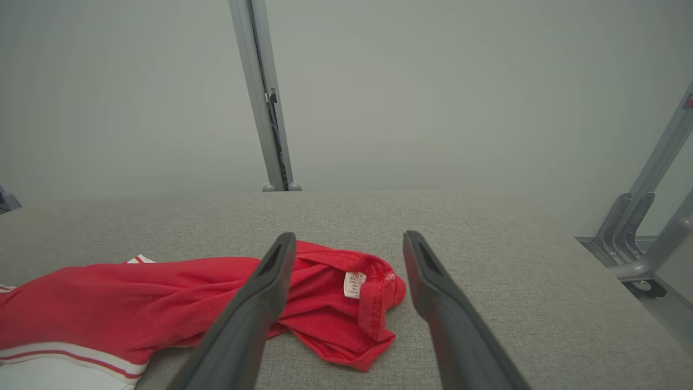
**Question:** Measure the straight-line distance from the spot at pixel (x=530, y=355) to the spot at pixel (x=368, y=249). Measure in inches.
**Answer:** about 7.5 inches

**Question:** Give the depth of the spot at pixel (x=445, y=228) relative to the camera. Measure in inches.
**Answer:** about 14.9 inches

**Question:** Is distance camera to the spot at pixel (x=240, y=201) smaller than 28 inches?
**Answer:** yes

